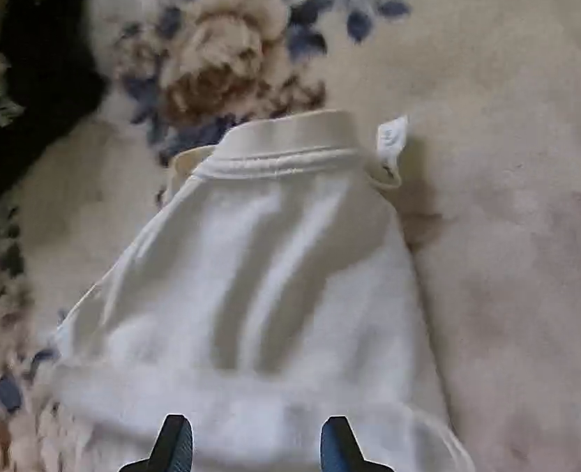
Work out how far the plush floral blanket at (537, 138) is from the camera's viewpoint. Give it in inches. 7.1 inches
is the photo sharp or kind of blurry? it's kind of blurry, with soft edges and little fine detail.
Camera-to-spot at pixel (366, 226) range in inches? 7.5 inches
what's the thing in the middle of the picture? a piece of white clothing
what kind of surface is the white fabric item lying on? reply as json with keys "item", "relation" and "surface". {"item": "white fabric item", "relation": "on", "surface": "cream floral fabric"}
